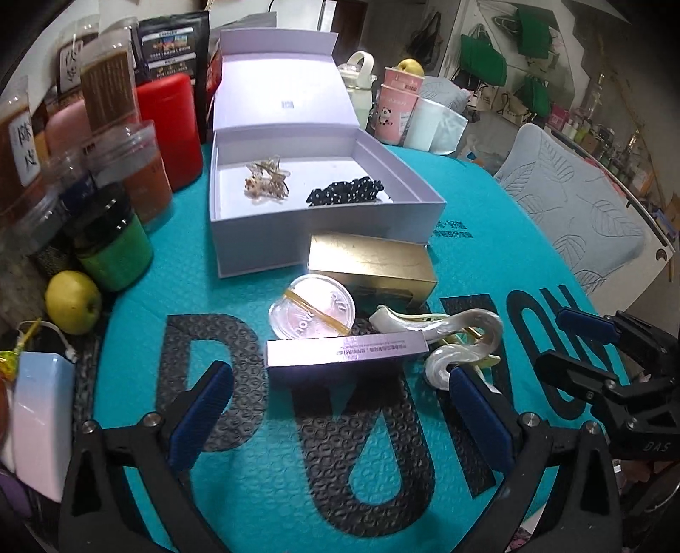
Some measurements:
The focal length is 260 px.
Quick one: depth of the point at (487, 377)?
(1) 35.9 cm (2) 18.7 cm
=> (2)
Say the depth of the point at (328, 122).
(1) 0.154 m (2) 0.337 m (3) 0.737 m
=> (2)
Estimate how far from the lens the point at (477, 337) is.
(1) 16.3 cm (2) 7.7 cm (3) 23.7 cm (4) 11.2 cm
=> (1)
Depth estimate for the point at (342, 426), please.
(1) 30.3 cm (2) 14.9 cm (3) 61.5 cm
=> (2)
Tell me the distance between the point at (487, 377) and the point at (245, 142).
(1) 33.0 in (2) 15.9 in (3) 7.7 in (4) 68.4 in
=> (2)
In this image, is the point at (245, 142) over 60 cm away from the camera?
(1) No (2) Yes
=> (1)
